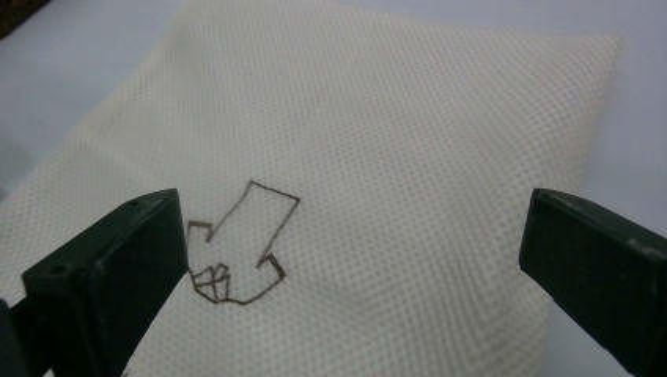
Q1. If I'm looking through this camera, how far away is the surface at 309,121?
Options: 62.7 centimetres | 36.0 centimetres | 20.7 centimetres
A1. 20.7 centimetres

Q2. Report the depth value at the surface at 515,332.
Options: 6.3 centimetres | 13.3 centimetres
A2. 13.3 centimetres

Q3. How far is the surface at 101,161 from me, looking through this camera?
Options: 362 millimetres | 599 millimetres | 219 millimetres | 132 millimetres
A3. 219 millimetres

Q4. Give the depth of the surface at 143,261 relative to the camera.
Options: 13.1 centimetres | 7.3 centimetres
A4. 7.3 centimetres

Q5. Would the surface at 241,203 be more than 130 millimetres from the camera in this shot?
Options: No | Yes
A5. Yes

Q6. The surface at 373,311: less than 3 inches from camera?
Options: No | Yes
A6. No

